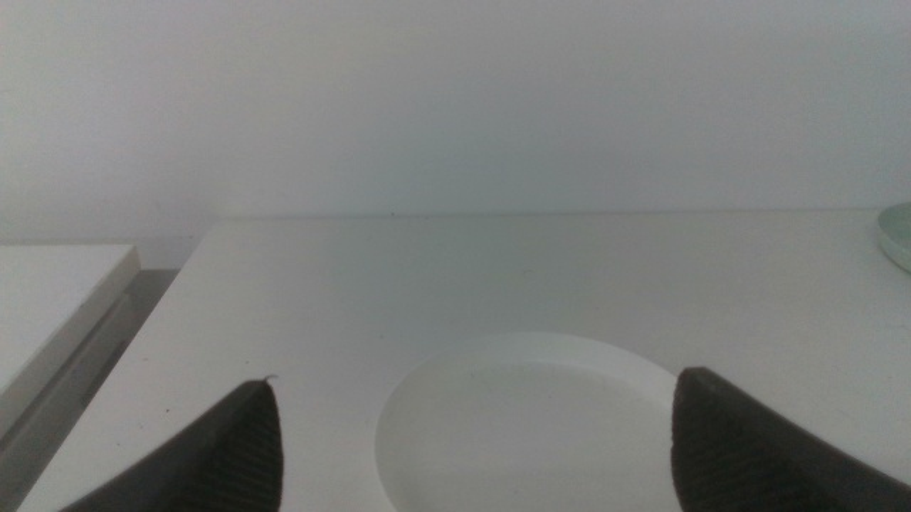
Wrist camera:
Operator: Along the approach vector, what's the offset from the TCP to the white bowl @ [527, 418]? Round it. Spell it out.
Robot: Twenty-two centimetres
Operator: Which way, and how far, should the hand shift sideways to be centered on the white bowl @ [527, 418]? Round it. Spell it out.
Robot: Right four centimetres
